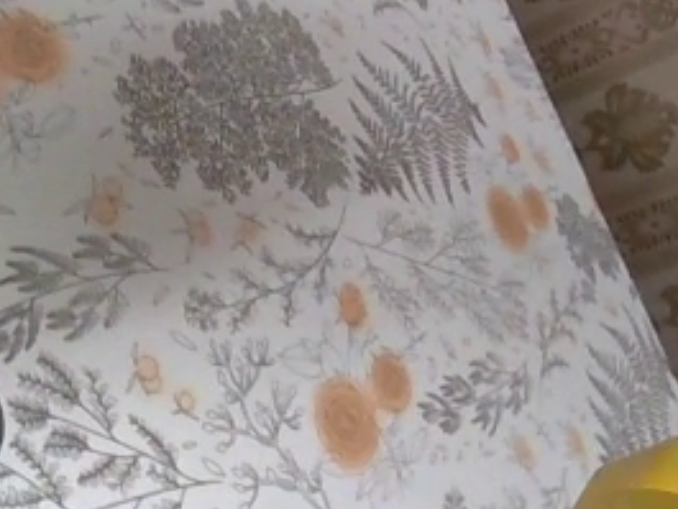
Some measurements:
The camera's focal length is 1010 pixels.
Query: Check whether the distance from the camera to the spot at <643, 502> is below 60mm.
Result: no
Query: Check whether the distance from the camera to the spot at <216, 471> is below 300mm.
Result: no
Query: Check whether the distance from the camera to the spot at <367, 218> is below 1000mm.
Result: yes
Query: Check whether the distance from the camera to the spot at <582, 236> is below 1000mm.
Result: yes
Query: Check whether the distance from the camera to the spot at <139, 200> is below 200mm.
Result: no
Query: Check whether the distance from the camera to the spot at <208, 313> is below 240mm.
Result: no
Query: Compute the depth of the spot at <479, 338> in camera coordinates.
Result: 549mm
